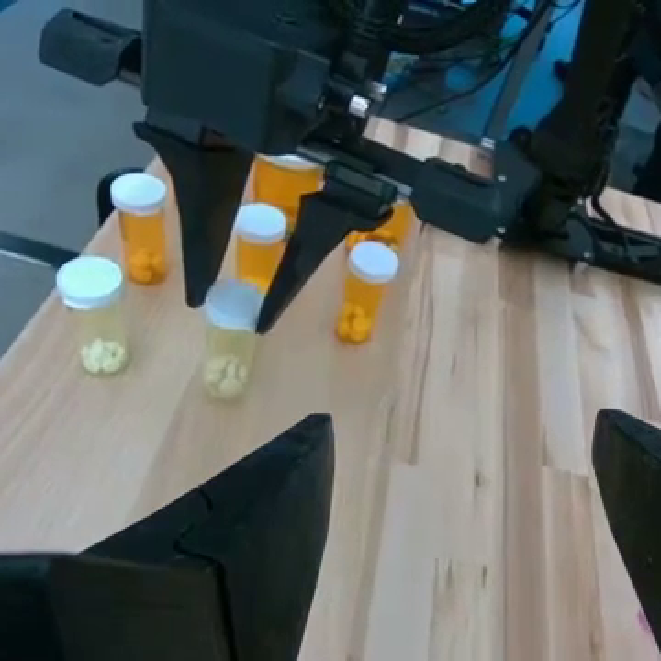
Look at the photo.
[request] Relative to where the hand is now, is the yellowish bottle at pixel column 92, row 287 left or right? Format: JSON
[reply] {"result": "left"}
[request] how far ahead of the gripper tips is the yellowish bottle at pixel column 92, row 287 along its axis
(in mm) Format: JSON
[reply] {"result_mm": 153}
